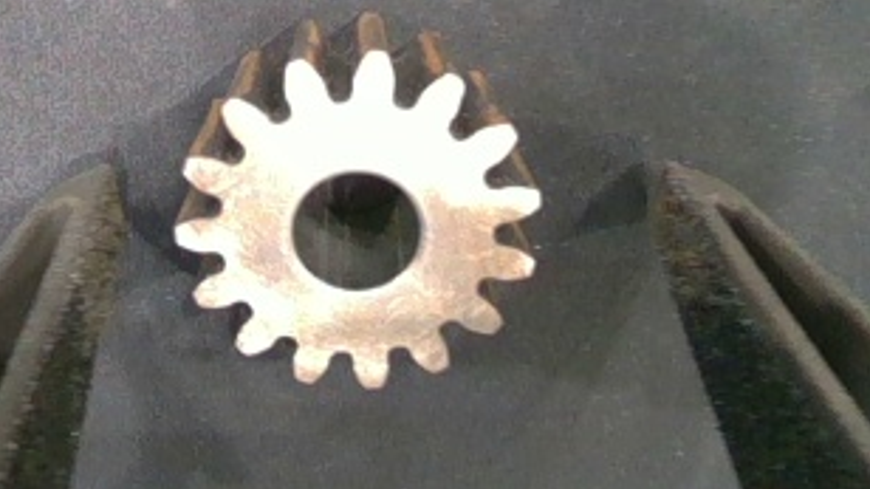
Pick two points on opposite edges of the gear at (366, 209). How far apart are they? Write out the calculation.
Physical size: about 3.7 cm
Edge pixels: (206, 124), (495, 278)
Size in the image = sqrt((495 - 206)^2 + (278 - 124)^2) = 327 px
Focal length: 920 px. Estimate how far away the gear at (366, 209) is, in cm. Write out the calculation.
Distance from the camera = focal length * physical size / size in the image = 920 * 3.7 / 327 = 10.4 cm
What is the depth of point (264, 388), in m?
0.14
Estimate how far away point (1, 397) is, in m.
0.08
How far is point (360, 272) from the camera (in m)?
0.12
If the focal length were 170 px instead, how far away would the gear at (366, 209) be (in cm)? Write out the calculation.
Distance from the camera = focal length * physical size / size in the image = 170 * 3.7 / 327 = 1.9 cm
